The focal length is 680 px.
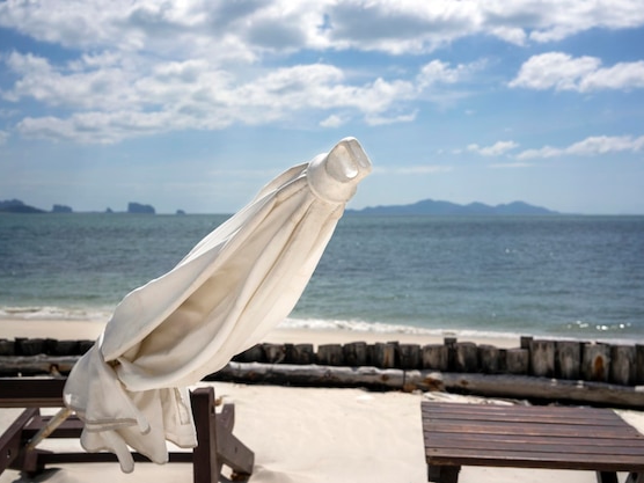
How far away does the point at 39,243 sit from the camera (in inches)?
2194

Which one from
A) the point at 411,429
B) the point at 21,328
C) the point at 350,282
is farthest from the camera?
the point at 350,282

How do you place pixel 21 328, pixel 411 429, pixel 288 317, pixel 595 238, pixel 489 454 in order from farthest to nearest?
pixel 595 238
pixel 288 317
pixel 21 328
pixel 411 429
pixel 489 454

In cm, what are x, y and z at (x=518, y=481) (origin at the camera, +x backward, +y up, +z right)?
(-473, -168, 137)

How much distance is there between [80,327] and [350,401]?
8917 millimetres

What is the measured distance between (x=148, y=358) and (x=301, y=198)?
911 millimetres

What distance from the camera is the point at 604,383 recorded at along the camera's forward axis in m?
6.57

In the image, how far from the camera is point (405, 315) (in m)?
19.8

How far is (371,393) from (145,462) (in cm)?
306

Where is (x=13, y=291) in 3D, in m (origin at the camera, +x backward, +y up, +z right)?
(-27.54, -2.01, -12.47)

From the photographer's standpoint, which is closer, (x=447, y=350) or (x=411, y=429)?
(x=411, y=429)

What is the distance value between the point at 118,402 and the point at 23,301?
77.0 feet

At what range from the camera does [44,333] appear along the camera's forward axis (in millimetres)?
12743

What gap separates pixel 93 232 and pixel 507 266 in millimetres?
50258

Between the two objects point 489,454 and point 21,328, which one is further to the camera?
point 21,328

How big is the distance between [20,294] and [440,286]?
55.7 ft

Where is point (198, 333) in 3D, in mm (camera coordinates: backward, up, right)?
(-2758, -372, -500)

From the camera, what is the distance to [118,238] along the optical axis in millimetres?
64016

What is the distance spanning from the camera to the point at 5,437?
4015mm

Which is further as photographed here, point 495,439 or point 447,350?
point 447,350

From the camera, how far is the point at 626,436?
3.79m

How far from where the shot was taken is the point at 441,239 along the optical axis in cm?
6636

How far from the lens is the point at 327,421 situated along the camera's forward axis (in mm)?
6008
